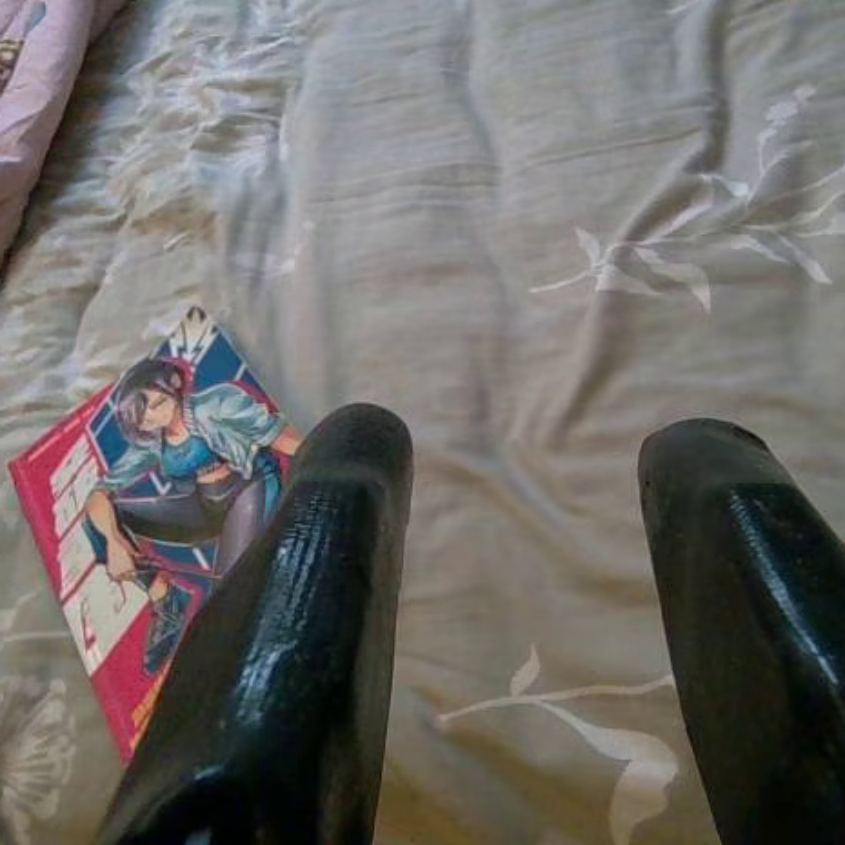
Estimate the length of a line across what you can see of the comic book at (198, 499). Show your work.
Real span ~ 14.2 cm
Edges: (65, 613), (288, 424)
Span in the image = sqrt((288 - 65)**2 + (613 - 424)**2) = 292 px
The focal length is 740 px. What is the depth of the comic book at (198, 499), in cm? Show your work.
Depth = focal length * real span / span in the image = 740 * 14.2 / 292 = 36.0 cm
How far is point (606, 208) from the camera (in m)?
0.409
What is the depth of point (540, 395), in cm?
35.6
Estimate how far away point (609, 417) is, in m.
0.341
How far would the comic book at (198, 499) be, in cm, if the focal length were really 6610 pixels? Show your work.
Depth = focal length * real span / span in the image = 6610 * 14.2 / 292 = 321.4 cm
